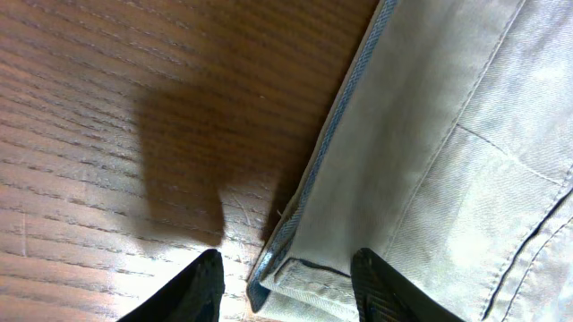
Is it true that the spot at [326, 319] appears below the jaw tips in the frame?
Yes.
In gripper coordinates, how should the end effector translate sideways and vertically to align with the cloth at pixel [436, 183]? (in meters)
Go 0.051m right and 0.022m up.
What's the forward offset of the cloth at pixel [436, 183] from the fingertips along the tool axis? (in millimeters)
Roughly 15mm.
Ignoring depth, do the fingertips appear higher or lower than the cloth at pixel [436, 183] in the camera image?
In the camera image, the fingertips appear lower than the cloth at pixel [436, 183].
